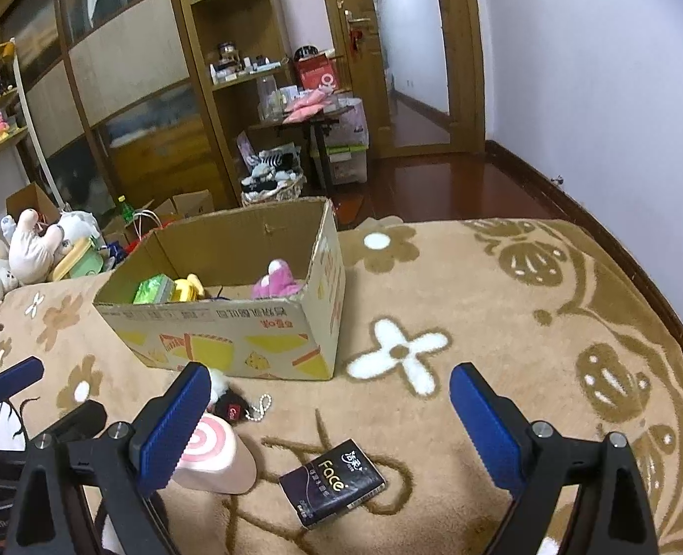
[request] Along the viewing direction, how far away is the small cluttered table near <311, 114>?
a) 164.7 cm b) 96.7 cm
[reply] b
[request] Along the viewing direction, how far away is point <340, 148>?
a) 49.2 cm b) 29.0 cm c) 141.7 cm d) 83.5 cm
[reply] c
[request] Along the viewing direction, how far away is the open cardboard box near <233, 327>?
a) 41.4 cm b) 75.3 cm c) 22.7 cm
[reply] c
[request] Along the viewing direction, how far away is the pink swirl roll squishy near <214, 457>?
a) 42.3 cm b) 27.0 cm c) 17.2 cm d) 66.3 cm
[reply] c
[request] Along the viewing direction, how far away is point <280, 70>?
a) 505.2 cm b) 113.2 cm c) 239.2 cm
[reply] b
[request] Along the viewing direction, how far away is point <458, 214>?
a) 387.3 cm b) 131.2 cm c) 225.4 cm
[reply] b
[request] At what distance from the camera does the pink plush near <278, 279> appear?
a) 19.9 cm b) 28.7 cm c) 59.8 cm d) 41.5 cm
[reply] b
